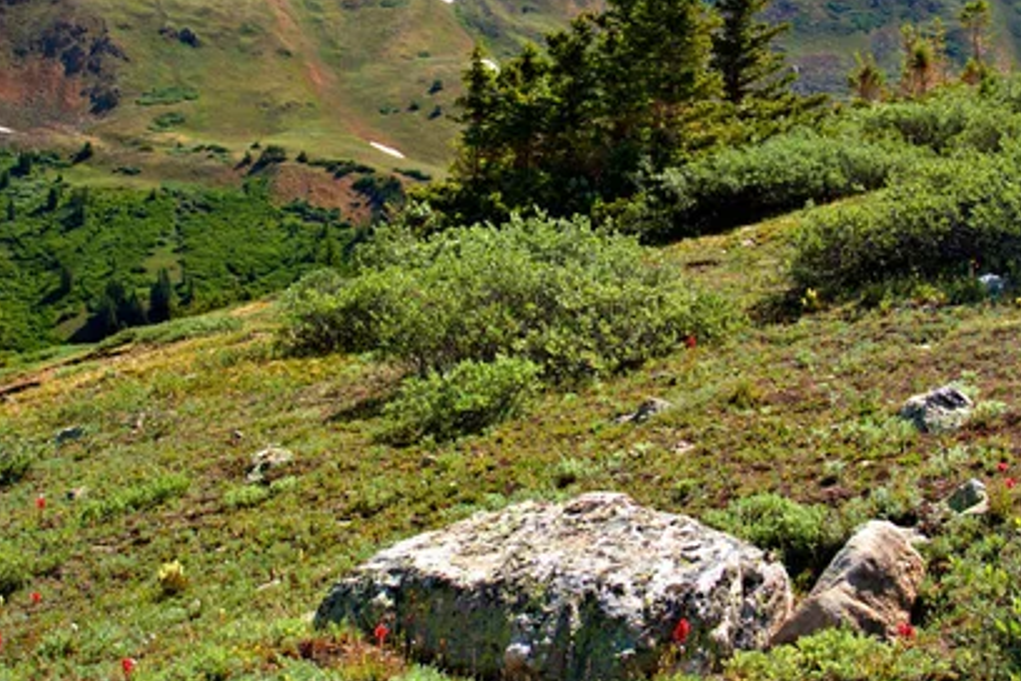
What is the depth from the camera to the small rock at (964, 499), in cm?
703.1
